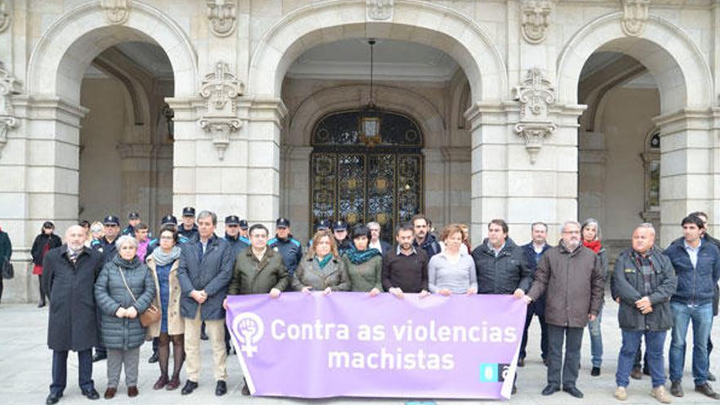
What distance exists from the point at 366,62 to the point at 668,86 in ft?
24.7

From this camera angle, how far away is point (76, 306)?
5.67m

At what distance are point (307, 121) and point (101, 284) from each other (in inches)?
442

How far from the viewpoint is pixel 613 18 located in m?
11.3

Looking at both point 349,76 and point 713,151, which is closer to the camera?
point 713,151

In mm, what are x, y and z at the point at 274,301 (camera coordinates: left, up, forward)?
(872, -1015, 5902)

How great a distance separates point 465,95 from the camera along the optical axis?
646 inches

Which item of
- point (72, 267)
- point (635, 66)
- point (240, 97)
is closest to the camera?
point (72, 267)

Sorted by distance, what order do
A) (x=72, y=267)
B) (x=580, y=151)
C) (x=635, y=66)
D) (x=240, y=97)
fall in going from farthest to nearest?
(x=580, y=151), (x=635, y=66), (x=240, y=97), (x=72, y=267)

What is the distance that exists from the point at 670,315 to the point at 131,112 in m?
14.5

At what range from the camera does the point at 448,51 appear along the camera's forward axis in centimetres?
1194

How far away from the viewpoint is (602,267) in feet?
19.9

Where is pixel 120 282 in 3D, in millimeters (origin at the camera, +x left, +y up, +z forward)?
(2380, -799, 5739)

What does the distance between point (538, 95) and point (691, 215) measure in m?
4.95

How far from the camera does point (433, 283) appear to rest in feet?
20.2

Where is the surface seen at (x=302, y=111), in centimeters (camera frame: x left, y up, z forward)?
(163, 259, 1645)

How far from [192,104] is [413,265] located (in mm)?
6406

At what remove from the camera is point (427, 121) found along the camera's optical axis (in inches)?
655

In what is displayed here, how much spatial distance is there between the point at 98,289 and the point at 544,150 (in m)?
8.32

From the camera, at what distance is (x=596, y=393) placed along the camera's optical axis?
6.18m

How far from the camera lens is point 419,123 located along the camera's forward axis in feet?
55.1

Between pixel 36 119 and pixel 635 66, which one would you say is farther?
pixel 635 66

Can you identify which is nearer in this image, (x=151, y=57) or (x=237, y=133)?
(x=237, y=133)
